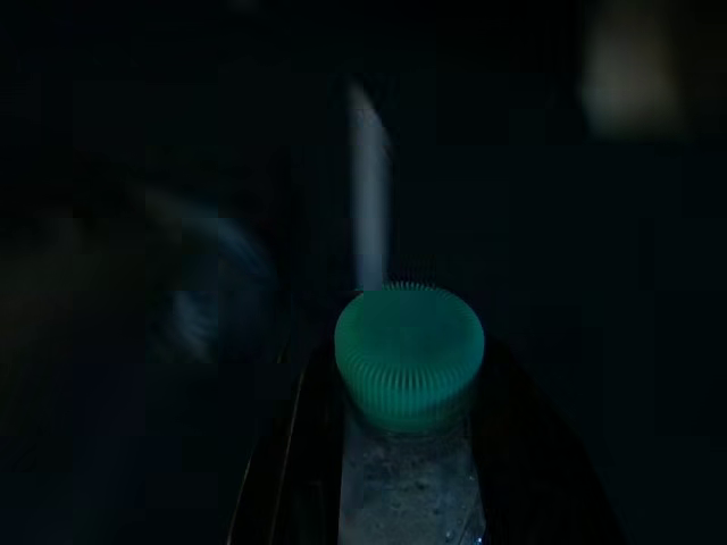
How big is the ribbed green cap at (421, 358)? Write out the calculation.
Real size ≈ 2.4 cm
Endpoints: (336, 358), (482, 358)
Size in pixels = 482 - 336 = 146 px
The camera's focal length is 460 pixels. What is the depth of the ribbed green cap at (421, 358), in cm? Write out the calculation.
Depth = focal length * real size / size in pixels = 460 * 2.4 / 146 = 7.6 cm
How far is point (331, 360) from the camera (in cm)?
8.7
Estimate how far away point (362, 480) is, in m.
0.08
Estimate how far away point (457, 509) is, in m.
0.08
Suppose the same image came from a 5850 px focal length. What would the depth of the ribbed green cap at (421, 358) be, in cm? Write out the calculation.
Depth = focal length * real size / size in pixels = 5850 * 2.4 / 146 = 96.2 cm
